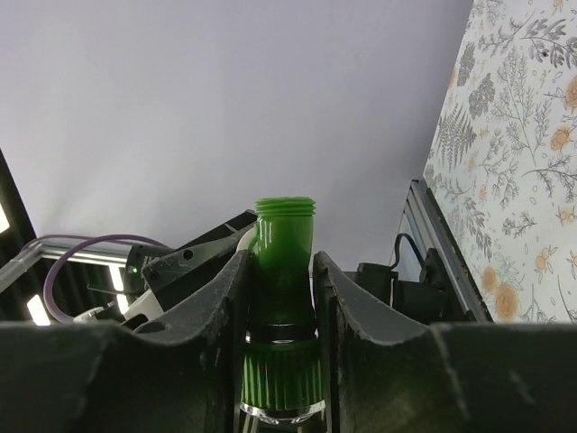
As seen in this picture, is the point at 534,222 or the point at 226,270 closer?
the point at 226,270

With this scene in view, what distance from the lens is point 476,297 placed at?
16.60 inches

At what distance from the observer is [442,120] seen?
0.590 metres

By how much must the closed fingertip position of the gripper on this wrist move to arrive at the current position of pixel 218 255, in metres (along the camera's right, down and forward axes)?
(-0.049, 0.011, 0.113)

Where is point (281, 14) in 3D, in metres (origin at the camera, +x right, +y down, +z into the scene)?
(-0.009, -0.348, 0.602)

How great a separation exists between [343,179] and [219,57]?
343 millimetres

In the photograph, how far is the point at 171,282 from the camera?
275mm

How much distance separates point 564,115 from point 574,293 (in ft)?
0.488

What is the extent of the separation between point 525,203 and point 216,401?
14.50 inches

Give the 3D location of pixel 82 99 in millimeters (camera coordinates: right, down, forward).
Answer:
(-419, -241, 716)

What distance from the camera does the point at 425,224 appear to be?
2.019 feet

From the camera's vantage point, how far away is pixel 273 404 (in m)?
0.118

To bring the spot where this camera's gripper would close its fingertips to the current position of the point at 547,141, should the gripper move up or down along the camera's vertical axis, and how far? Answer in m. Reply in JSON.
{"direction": "up", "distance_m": 0.086}

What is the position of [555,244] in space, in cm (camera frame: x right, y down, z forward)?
(22.3, 2.2, 29.0)

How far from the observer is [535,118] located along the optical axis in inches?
13.25

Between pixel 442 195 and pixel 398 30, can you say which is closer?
pixel 442 195

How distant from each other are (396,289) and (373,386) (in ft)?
1.477

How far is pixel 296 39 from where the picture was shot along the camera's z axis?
0.620 metres

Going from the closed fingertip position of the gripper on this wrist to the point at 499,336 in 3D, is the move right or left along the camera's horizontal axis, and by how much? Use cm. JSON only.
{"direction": "right", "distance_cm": 2.2}

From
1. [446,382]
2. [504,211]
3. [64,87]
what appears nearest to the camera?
[446,382]

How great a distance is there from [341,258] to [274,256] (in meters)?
0.756

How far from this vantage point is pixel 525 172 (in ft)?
1.123

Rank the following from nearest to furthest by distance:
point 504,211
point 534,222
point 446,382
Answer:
point 446,382, point 534,222, point 504,211

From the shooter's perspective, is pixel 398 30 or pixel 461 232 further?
pixel 398 30

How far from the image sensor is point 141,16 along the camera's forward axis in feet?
2.042

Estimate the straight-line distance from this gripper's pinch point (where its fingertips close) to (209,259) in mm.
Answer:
129

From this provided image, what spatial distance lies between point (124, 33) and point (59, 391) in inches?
29.78
